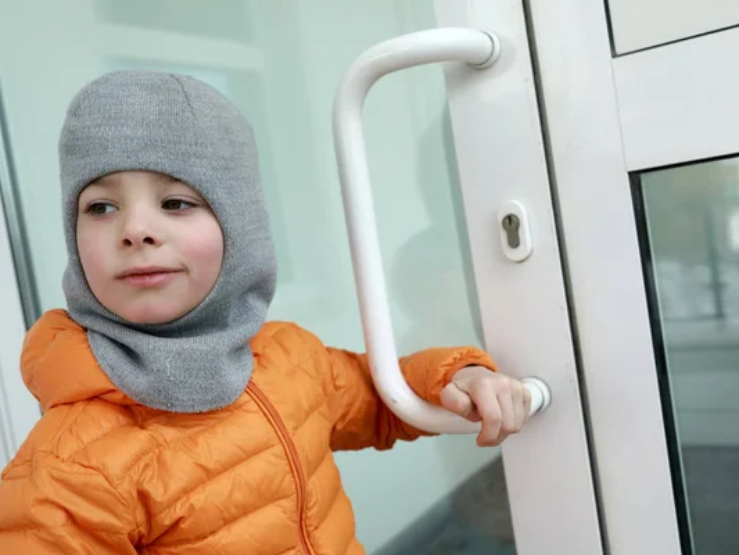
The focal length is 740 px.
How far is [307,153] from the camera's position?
949 mm

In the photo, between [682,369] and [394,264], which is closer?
[682,369]

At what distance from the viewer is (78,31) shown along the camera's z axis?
1144 mm

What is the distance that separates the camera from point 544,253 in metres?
0.74

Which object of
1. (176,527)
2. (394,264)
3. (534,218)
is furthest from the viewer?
(394,264)

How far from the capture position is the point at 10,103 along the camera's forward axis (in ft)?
4.00

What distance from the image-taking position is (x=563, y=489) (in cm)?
76

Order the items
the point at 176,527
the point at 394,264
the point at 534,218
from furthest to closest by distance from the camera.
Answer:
1. the point at 394,264
2. the point at 534,218
3. the point at 176,527

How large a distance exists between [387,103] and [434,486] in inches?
17.7

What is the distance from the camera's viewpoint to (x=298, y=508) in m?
0.68

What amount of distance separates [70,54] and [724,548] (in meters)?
1.11

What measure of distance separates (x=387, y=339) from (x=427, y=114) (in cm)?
26

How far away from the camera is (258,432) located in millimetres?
673

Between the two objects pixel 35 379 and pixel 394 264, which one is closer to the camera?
pixel 35 379

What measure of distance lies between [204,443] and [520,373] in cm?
32

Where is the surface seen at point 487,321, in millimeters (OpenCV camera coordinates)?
(124, 46, 780)

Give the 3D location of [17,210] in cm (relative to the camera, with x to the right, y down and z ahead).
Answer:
(-59, -11, 123)

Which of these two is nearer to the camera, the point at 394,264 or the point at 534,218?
the point at 534,218

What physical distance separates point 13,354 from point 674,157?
1018mm

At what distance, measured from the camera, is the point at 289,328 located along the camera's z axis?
0.81 metres

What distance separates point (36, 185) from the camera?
1.22 m

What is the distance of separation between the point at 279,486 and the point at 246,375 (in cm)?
11

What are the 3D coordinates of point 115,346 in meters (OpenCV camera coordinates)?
(-0.23, 0.06, 0.67)
